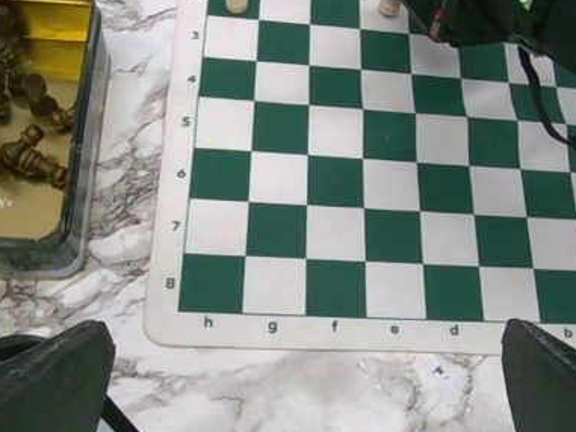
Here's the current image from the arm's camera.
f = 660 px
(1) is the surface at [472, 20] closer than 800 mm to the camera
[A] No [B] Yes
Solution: [B] Yes
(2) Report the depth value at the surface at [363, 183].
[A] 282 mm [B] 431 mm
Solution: [B] 431 mm
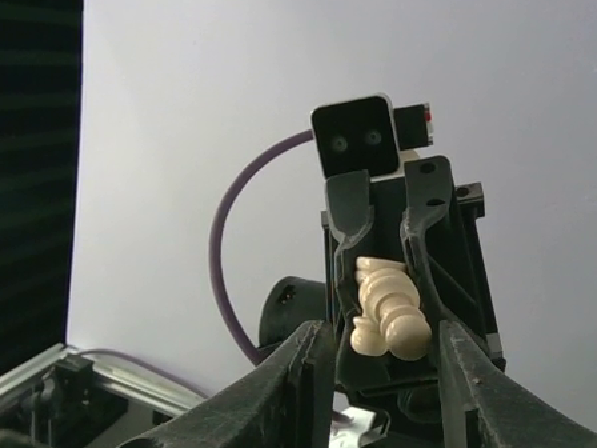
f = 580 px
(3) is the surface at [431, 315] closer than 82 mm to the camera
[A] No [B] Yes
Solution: [A] No
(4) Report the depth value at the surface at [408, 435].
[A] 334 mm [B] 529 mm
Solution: [A] 334 mm
